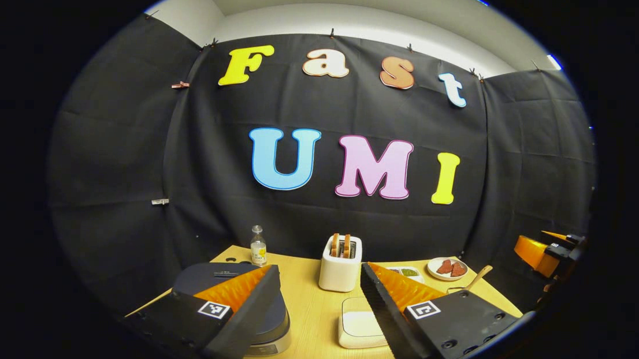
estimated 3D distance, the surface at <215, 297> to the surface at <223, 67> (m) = 1.20
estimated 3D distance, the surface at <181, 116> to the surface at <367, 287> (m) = 1.14
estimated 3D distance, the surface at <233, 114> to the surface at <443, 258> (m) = 1.32
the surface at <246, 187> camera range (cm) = 80
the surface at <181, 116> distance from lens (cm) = 76
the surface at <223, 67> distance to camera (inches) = 31
